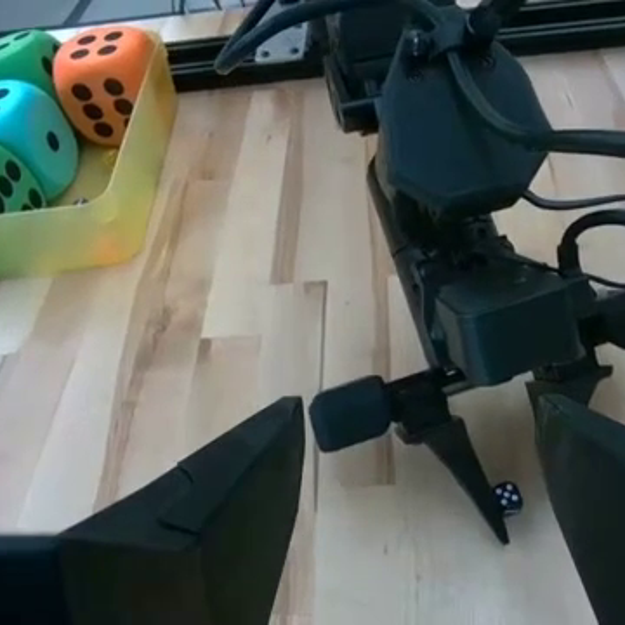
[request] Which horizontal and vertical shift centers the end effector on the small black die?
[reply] 6.0 centimeters right, then 12.9 centimeters down
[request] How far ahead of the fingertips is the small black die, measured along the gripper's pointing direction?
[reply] 14.4 centimeters
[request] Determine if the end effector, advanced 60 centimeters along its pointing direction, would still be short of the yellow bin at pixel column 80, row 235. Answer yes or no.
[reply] no
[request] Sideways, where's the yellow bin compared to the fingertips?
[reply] 22.4 centimeters left
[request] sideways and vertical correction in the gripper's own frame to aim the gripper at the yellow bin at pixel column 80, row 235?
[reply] 22.4 centimeters left, then 2.7 centimeters down
